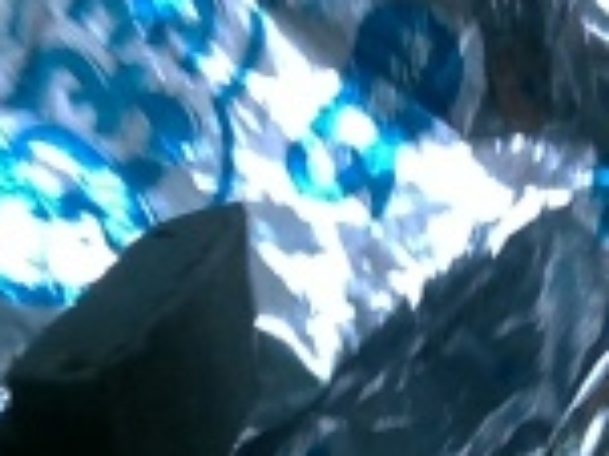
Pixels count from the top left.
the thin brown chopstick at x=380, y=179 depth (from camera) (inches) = can't see any thin brown chopstick
depth to pixel x=50, y=82 (inches) = 5.1
distance camera to pixel x=340, y=449 (inches) = 4.0
pixel of the foil wrapper = x=288, y=252
